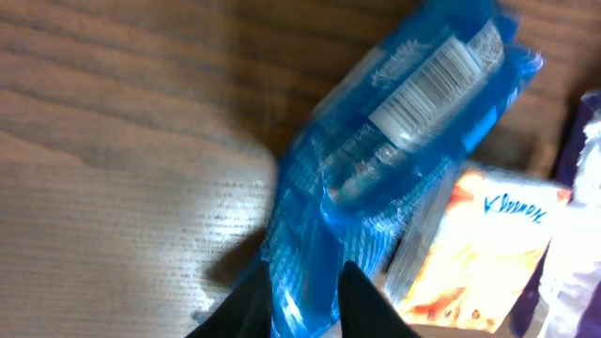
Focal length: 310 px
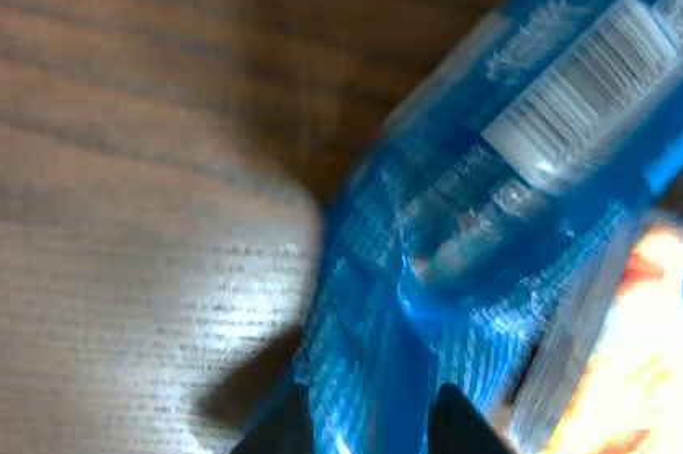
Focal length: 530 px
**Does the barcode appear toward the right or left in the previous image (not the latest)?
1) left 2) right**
2) right

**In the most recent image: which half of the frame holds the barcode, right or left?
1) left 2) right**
2) right

